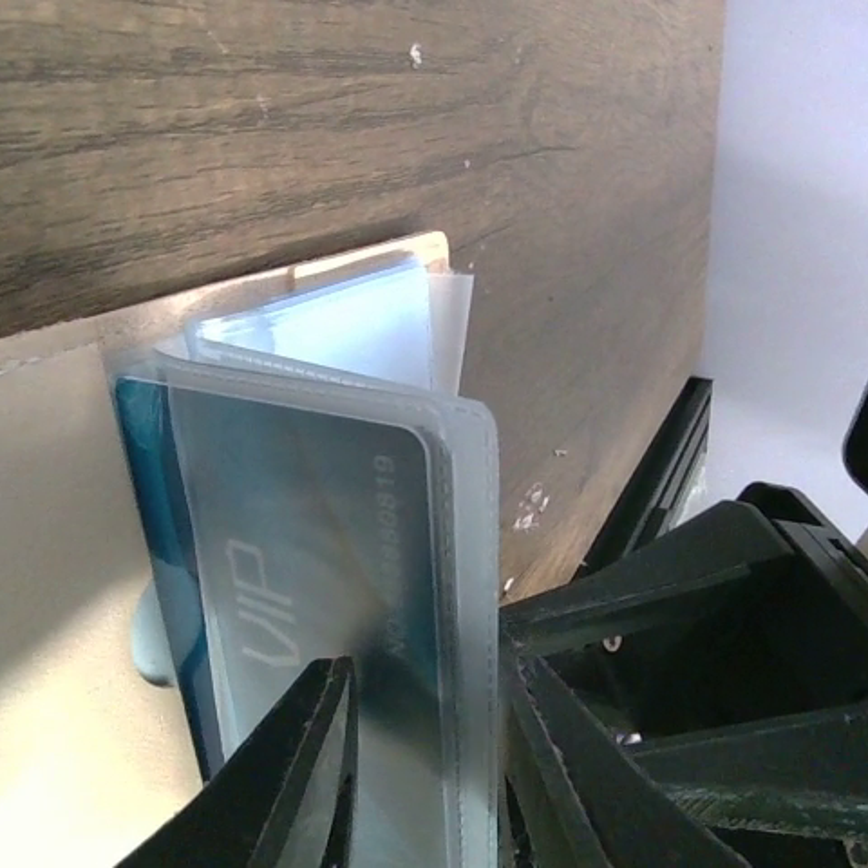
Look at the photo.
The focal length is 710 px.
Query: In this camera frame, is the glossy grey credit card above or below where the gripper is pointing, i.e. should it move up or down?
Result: Up.
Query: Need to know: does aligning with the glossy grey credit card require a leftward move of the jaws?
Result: Yes.
